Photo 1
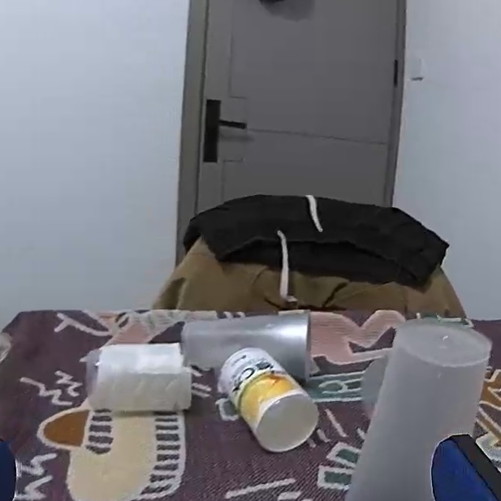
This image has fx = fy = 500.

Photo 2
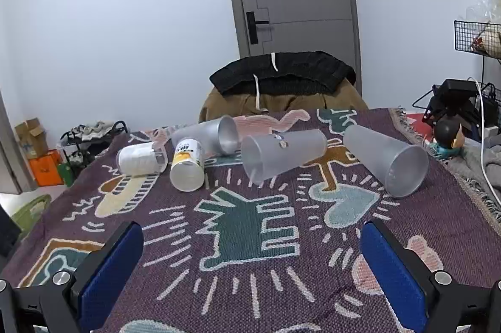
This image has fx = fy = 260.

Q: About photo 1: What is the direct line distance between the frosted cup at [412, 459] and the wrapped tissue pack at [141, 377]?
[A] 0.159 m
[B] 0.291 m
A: B
